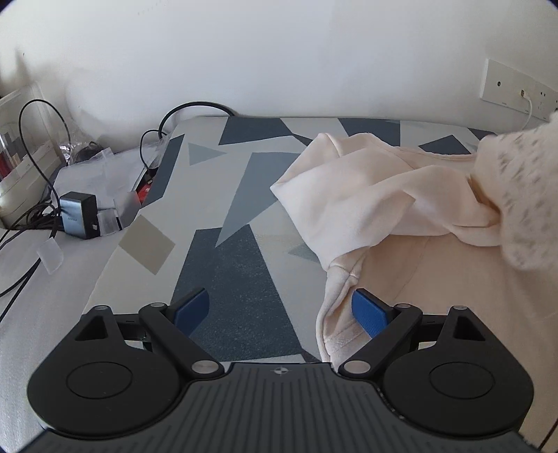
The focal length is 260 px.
**which one is more distant pixel (x=303, y=266) or the grey charger block at (x=78, y=214)**
the grey charger block at (x=78, y=214)

**In this picture, how far from the camera is the spot at (x=230, y=215)?**
25.9 centimetres

**I'm wondering how far the spot at (x=230, y=215) is from the grey charger block at (x=78, y=214).**
21.2 centimetres

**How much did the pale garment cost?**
The photo can't show that.

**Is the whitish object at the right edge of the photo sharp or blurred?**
It is blurred.

**At what distance from the camera does pixel (x=248, y=102) appear?**
39.0 centimetres

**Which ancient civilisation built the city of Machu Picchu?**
The Inca built Machu Picchu.

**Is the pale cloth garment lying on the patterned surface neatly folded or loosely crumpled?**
It is loosely crumpled, with parts bunched up and folded over.

